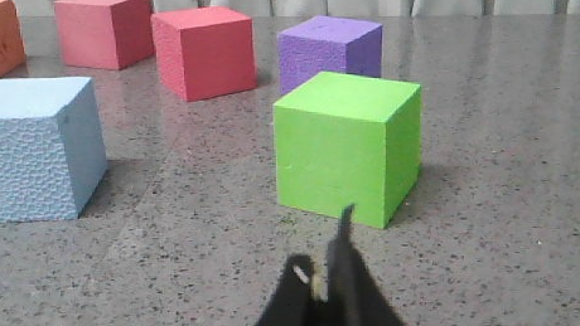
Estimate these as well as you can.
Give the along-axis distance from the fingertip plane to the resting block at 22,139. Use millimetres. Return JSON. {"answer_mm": 192}
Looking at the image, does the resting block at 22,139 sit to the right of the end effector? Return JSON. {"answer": false}
